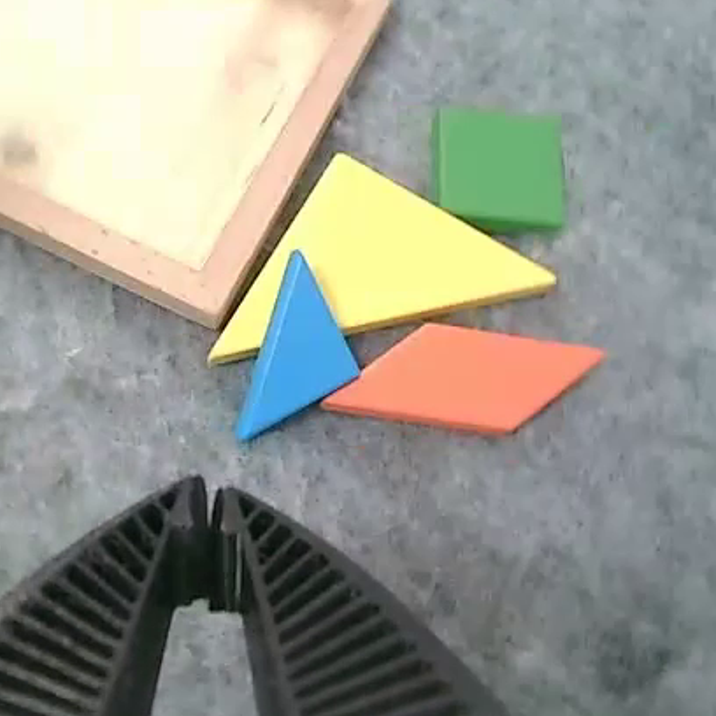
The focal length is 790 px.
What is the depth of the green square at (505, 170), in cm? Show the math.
True size ≈ 3.7 cm
Edge pixels: (434, 170), (562, 170)
Size in the image = 562 − 434 = 128 px
Depth = focal length × true size / size in the image = 790 × 3.7 / 128 = 22.8 cm
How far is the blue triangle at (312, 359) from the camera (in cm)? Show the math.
True size ≈ 2.5 cm
Edge pixels: (263, 344), (357, 374)
Size in the image = √((357 − 263)² + (374 − 344)²) = 99 px
Depth = focal length × true size / size in the image = 790 × 2.5 / 99 = 19.9 cm
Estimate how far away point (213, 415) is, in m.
0.199
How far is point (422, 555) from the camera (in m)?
0.194
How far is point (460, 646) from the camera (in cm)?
18.8
